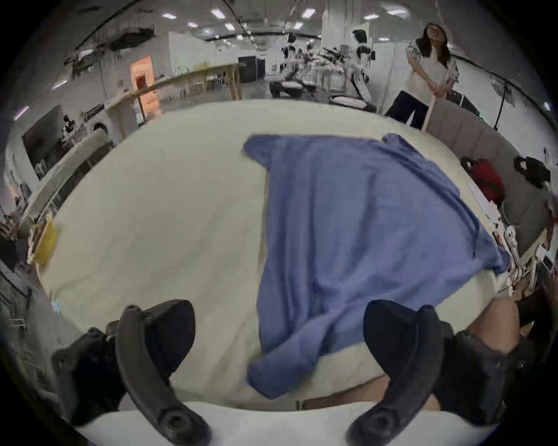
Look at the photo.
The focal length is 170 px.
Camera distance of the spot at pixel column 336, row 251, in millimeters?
193
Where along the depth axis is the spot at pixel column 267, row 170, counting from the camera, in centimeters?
29.7
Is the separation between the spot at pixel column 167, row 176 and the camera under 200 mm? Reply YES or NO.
NO
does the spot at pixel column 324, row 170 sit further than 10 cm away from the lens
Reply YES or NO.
YES
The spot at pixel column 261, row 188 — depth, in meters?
0.264
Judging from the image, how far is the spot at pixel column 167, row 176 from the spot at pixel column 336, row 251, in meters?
0.353
